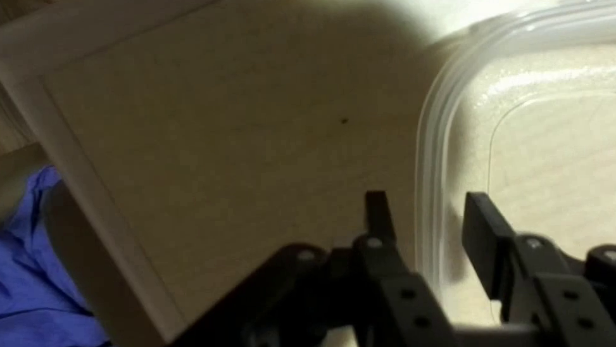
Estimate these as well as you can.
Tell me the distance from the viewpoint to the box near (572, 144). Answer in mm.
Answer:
203mm
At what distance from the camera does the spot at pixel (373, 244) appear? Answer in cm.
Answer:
12.5cm
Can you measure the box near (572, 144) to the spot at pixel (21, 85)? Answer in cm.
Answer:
24.2cm
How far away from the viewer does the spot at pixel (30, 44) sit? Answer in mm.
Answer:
201mm
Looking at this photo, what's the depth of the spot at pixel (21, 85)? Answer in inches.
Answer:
8.1in
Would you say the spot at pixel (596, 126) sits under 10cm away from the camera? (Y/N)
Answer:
N
